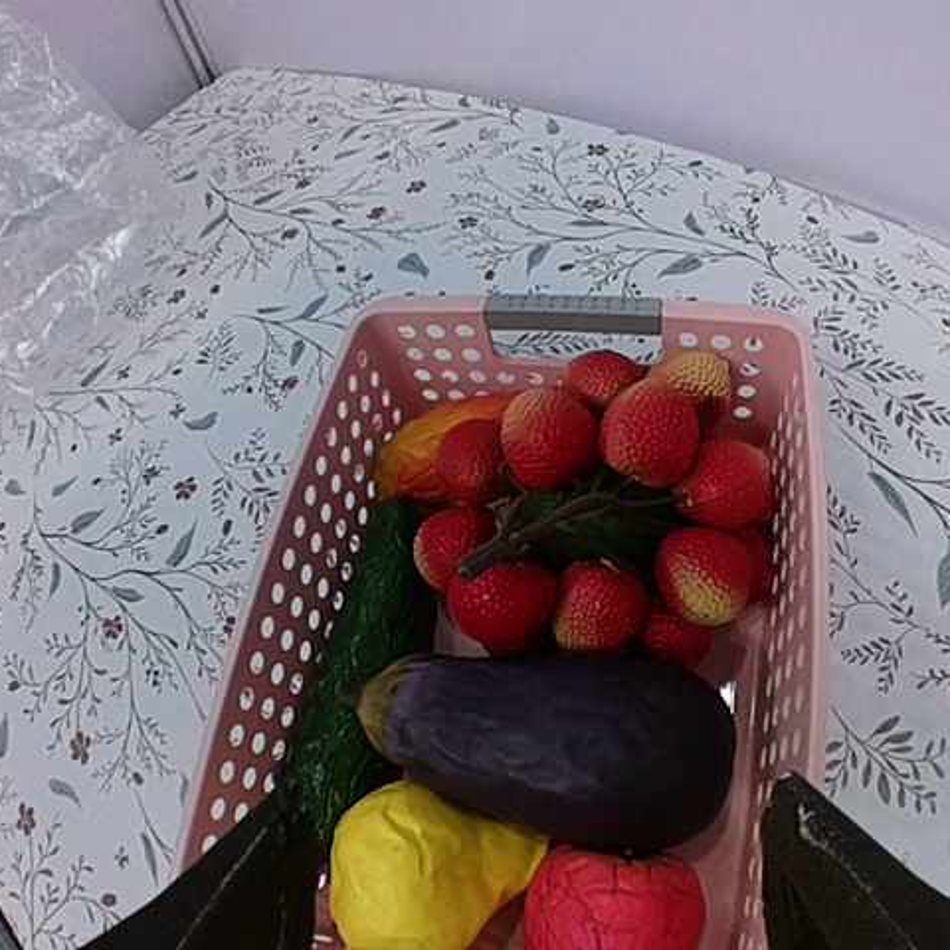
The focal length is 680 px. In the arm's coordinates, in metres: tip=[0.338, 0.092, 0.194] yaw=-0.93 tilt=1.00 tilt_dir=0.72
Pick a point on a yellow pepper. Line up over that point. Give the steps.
Yellow pepper: at (416, 871)
Where the gripper would land: (587, 830)
Offset right in the picture ~ -0.057 m
Offset up in the picture ~ -0.014 m
Picture right, in the arm's axes = (cos(yaw), sin(yaw)) = (cos(-0.93), sin(-0.93)) = (0.598, -0.802)
Picture up, in the arm's axes = (-sin(yaw), cos(yaw)) = (0.802, 0.598)
Move = offset right * picture right + offset up * picture up = -0.057 * (0.598, -0.802) + (-0.014) * (0.802, 0.598) = (-0.045, 0.037) m
New position = tip + move = (0.338, 0.092) + (-0.045, 0.037) = (0.293, 0.129) m
Distance to move = sqrt((-0.045)**2 + 0.037**2) = 0.058 m
Already lined up (within 0.02 m)? 0.058 >= 0.02, so no
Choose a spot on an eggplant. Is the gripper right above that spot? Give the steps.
Eggplant: at (545, 743)
Where the gripper would land: (587, 830)
Offset right in the picture ~ -0.011 m
Offset up in the picture ~ 0.030 m
Picture right, in the arm's axes = (cos(yaw), sin(yaw)) = (cos(-0.93), sin(-0.93)) = (0.598, -0.802)
Picture up, in the arm's axes = (-sin(yaw), cos(yaw)) = (0.802, 0.598)
Move = offset right * picture right + offset up * picture up = -0.011 * (0.598, -0.802) + 0.030 * (0.802, 0.598) = (0.017, 0.027) m
New position = tip + move = (0.338, 0.092) + (0.017, 0.027) = (0.355, 0.119) m
Distance to move = sqrt(0.017**2 + 0.027**2) = 0.032 m
Lined up (within 0.02 m)? 0.032 >= 0.02, so no
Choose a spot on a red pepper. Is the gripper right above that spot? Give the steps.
Red pepper: at (614, 901)
Where the gripper would land: (587, 830)
Offset right in the picture ~ 0.008 m
Offset up in the picture ~ -0.025 m
Picture right, in the arm's axes = (cos(yaw), sin(yaw)) = (cos(-0.93), sin(-0.93)) = (0.598, -0.802)
Picture up, in the arm's axes = (-sin(yaw), cos(yaw)) = (0.802, 0.598)
Move = offset right * picture right + offset up * picture up = 0.008 * (0.598, -0.802) + (-0.025) * (0.802, 0.598) = (-0.015, -0.021) m
New position = tip + move = (0.338, 0.092) + (-0.015, -0.021) = (0.323, 0.071) m
Distance to move = sqrt((-0.015)**2 + (-0.021)**2) = 0.026 m
Lined up (within 0.02 m)? 0.026 >= 0.02, so no
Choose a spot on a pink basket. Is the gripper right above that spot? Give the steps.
Pink basket: at (317, 574)
Where the gripper would land: (587, 830)
Offset right in the picture ~ -0.111 m
Offset up in the picture ~ 0.107 m
Picture right, in the arm's axes = (cos(yaw), sin(yaw)) = (cos(-0.93), sin(-0.93)) = (0.598, -0.802)
Picture up, in the arm's axes = (-sin(yaw), cos(yaw)) = (0.802, 0.598)
Move = offset right * picture right + offset up * picture up = -0.111 * (0.598, -0.802) + 0.107 * (0.802, 0.598) = (0.019, 0.153) m
New position = tip + move = (0.338, 0.092) + (0.019, 0.153) = (0.357, 0.245) m
Distance to move = sqrt(0.019**2 + 0.153**2) = 0.154 m
Lined up (within 0.02 m)? 0.154 >= 0.02, so no
